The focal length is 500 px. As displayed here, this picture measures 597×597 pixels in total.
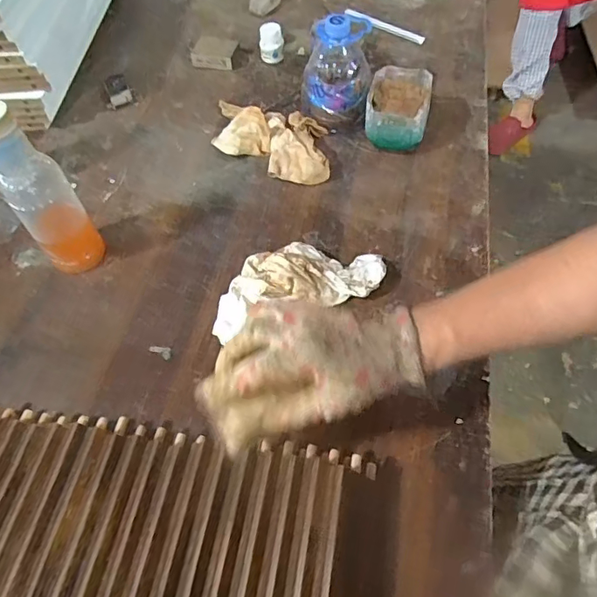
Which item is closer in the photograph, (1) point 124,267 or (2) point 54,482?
(2) point 54,482

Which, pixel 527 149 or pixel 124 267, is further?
pixel 527 149

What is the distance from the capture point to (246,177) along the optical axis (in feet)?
2.157

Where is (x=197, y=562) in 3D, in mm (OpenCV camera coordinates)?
(-75, 195, 374)

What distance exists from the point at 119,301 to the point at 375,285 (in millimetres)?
282

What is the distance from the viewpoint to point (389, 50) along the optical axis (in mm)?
792

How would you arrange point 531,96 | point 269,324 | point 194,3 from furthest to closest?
point 531,96, point 194,3, point 269,324

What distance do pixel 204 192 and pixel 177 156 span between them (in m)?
0.093

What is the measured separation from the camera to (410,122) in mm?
606

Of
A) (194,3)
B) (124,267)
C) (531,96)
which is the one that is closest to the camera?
(124,267)

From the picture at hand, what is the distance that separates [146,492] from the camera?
1.300ft

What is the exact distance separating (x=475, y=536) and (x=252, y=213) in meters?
0.412

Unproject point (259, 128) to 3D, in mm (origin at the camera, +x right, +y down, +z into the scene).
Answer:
(-52, -226, 656)

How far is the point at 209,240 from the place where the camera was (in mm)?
596

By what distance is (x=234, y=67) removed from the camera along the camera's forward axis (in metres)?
0.784

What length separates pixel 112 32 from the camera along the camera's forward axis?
86.7 centimetres

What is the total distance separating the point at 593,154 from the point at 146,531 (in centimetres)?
181.4

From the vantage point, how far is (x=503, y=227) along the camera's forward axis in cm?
158.6

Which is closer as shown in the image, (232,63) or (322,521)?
(322,521)

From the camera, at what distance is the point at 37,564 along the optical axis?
0.369m

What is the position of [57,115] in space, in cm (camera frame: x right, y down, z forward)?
(-35.1, -26.6, 71.8)

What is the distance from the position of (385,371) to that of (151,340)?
0.277 metres

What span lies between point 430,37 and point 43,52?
57.8cm
